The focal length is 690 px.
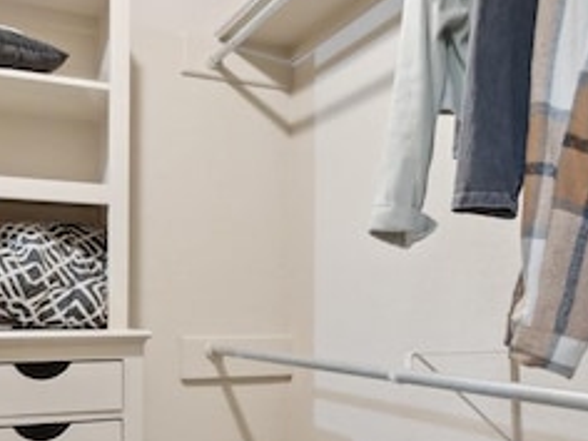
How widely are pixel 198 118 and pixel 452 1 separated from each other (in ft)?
4.30

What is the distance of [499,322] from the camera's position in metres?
1.43

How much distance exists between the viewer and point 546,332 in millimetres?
669

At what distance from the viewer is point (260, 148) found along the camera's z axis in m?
2.29

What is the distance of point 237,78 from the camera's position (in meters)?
2.29

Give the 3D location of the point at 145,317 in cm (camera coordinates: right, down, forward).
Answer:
(-45, 30, 207)

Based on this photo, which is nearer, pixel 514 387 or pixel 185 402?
pixel 514 387

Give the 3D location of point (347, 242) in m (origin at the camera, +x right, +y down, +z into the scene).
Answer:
(0.15, 0.07, 1.96)

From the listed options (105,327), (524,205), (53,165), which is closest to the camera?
(524,205)

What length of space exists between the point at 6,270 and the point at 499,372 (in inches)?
42.8

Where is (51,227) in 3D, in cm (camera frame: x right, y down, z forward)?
(-62, 3, 177)

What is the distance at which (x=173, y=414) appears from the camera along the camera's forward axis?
2060 mm

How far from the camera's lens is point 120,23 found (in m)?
1.77

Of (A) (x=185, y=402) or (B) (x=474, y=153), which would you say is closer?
(B) (x=474, y=153)

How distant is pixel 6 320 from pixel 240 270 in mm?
832

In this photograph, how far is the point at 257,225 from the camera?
88.8 inches

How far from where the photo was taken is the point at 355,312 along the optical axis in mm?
1899

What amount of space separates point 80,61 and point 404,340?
4.01ft

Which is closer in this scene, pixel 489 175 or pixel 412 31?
pixel 489 175

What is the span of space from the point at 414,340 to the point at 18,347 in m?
0.91

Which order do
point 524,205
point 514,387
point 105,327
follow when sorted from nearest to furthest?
point 524,205 < point 514,387 < point 105,327

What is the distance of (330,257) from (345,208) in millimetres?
155

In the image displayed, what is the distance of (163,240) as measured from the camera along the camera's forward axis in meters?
2.13
